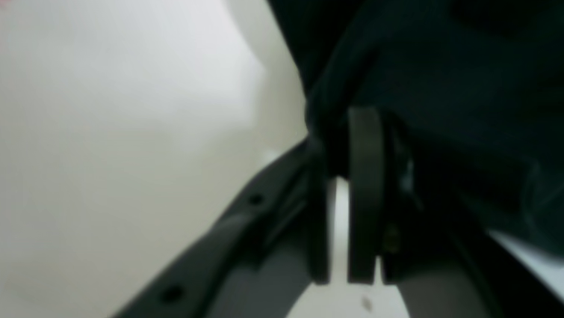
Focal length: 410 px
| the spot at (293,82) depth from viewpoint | 24.8 centimeters |
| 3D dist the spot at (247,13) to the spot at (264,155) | 10.0 centimeters |
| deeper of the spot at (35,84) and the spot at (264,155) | The spot at (35,84) |
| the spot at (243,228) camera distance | 8.0 centimeters |
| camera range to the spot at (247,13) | 27.3 centimeters |
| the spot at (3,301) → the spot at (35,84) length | 13.1 centimeters |
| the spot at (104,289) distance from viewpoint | 23.4 centimeters |
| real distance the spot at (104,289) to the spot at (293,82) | 15.3 centimeters |
